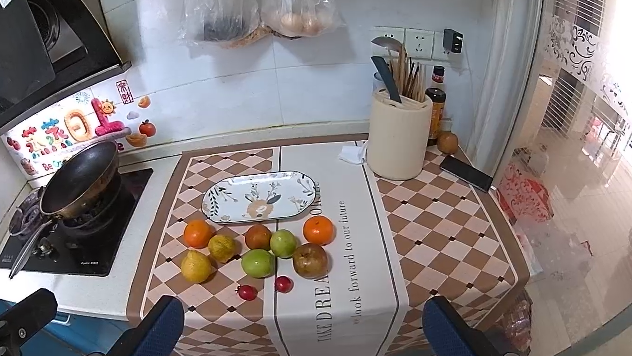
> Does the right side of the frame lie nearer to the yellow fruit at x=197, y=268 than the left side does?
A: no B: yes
A
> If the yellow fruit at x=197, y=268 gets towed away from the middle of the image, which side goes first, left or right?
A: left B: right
A
